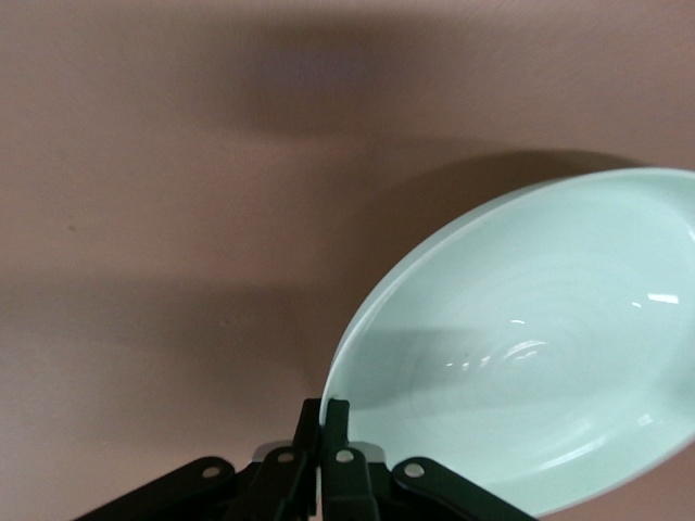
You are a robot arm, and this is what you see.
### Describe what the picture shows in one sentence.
A black gripper is at the rim of a shiny pale mint dish, against a plain pinkish-brown surface with soft shadows.

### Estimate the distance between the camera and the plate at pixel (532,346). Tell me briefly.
Close to 0.180m.

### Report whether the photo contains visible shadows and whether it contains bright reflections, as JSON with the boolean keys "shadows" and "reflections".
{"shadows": true, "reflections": true}

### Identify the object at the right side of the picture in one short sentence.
It is a glossy, pale green-blue plate or shallow dish.

